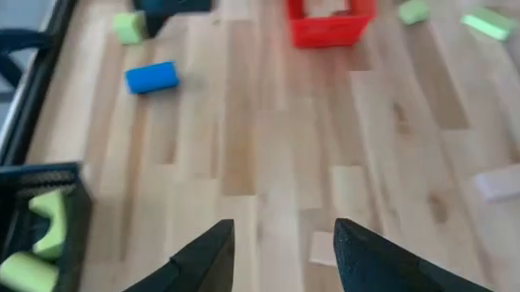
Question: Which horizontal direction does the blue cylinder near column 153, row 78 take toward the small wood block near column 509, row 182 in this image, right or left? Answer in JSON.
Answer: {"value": "right"}

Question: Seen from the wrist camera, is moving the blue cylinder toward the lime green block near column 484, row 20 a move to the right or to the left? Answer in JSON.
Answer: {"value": "right"}

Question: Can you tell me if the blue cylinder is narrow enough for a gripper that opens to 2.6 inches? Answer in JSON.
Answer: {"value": true}

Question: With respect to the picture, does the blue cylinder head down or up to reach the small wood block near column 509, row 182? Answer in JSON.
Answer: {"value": "down"}

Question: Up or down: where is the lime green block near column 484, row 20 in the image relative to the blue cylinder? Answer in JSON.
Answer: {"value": "up"}

